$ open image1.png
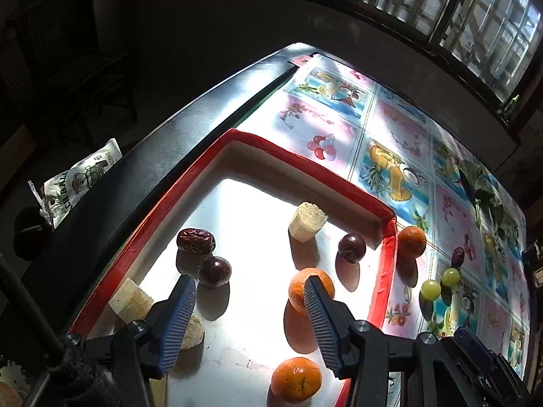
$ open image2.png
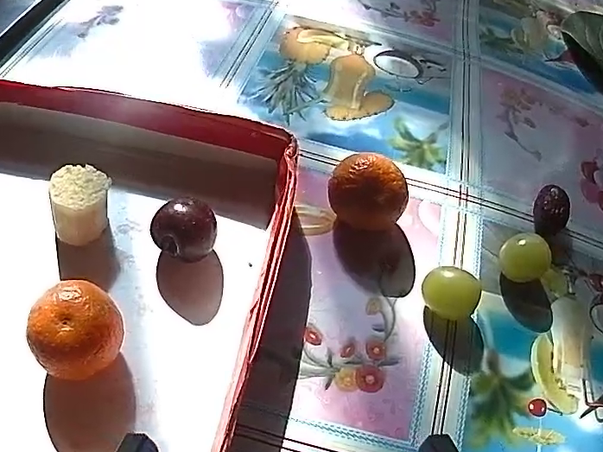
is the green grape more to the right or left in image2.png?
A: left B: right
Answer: B
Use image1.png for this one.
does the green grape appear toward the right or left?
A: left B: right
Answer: B
